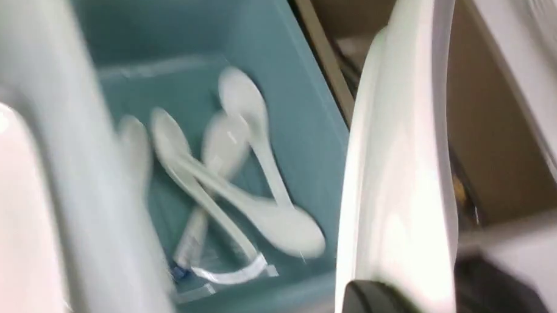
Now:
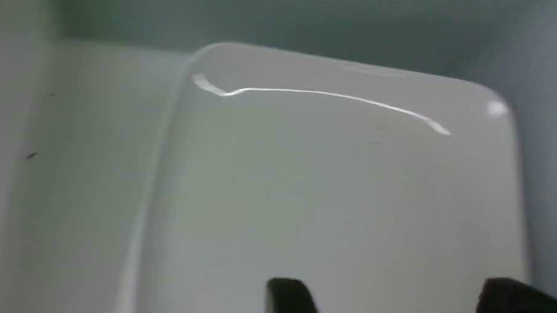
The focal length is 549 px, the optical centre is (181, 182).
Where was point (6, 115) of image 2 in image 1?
out of view
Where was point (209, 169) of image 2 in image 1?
out of view
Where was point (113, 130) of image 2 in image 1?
out of view
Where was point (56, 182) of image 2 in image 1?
out of view
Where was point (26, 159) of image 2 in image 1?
out of view
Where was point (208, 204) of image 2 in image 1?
out of view
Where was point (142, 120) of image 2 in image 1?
out of view
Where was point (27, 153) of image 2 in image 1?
out of view
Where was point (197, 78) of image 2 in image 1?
out of view
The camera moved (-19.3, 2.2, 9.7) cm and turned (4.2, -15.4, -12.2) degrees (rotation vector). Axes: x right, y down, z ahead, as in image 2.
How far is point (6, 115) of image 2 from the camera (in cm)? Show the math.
In image 1: out of view, so can't triangulate
Depth by eye: about 33.9 cm
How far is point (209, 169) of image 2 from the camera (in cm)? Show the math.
In image 1: out of view, so can't triangulate
Depth by eye: about 34.7 cm
